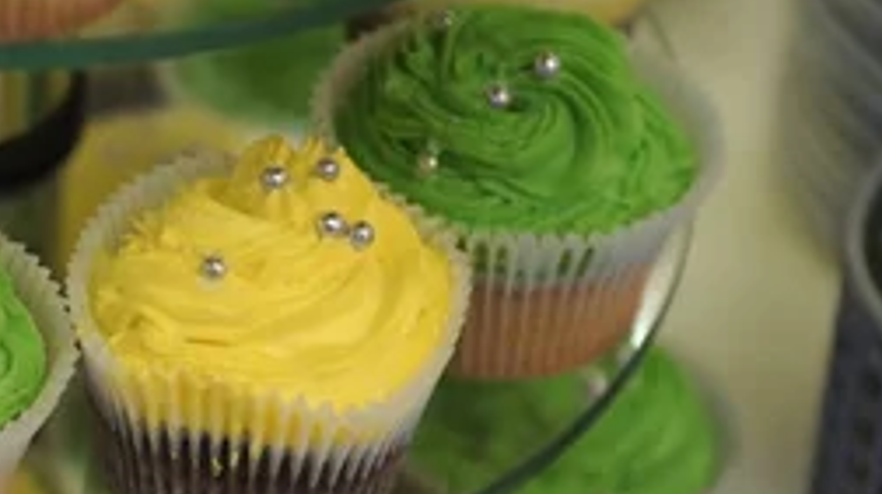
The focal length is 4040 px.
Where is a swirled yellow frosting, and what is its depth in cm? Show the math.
Position in the image: (271, 292)
Edges: (92, 310), (453, 271)
Size in pixels = sqrt((453 - 92)^2 + (310 - 271)^2) = 363 px
Real size ≈ 6.2 cm
Depth = focal length * real size / size in pixels = 4040 * 6.2 / 363 = 69.0 cm
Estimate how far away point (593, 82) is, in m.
0.754
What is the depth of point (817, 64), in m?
0.937
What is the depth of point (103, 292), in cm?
69.9
